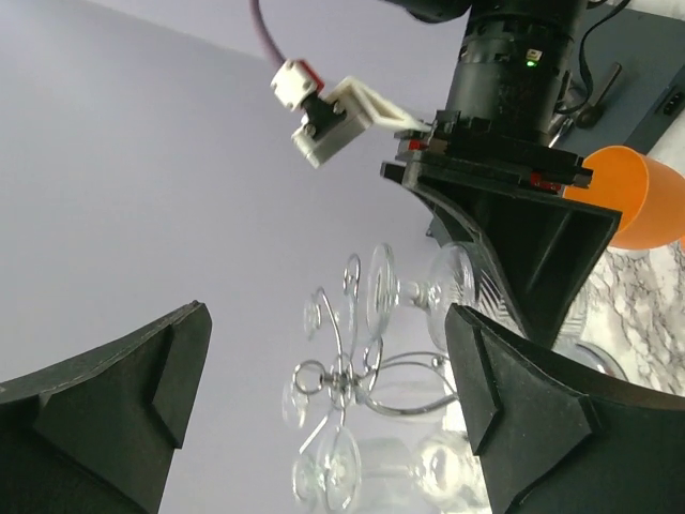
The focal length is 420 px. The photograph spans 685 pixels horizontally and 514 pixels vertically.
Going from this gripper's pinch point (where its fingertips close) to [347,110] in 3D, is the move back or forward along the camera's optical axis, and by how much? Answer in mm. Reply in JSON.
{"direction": "forward", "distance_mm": 67}

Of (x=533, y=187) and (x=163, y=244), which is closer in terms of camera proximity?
(x=533, y=187)

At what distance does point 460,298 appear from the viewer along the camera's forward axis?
0.23m

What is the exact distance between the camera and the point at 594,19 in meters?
0.56

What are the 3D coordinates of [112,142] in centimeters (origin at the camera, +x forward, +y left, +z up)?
(70.6, 39.6, 20.3)

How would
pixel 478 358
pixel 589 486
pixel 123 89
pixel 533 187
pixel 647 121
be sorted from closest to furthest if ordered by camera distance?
pixel 589 486 → pixel 478 358 → pixel 533 187 → pixel 647 121 → pixel 123 89

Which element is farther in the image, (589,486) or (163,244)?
(163,244)

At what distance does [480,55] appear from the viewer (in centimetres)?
20.9

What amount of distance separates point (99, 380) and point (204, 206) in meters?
0.69

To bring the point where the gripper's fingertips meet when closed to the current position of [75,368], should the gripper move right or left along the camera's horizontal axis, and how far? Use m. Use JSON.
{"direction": "left", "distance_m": 0.051}

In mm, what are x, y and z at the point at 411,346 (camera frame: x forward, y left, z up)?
(808, -126, -162)

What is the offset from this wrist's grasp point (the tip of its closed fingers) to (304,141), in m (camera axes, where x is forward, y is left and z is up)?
(0.070, 0.015, 0.082)

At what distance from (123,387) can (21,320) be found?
642 mm

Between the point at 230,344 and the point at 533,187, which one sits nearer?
the point at 533,187

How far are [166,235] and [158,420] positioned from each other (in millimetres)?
638

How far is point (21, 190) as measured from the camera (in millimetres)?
634

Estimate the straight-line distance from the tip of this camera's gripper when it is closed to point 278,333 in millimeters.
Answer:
594

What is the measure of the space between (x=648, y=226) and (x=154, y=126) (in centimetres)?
74.1

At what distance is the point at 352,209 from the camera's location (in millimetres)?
840

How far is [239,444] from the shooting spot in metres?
0.66

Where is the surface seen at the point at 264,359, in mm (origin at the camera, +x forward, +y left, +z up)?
(704, 136, -163)

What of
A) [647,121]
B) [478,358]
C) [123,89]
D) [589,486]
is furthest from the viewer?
[123,89]

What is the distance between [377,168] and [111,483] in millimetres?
840

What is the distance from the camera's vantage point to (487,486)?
0.12m

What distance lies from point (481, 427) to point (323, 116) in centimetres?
16.2

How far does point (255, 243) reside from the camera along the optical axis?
0.75 meters

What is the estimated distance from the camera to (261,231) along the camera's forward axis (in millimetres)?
758
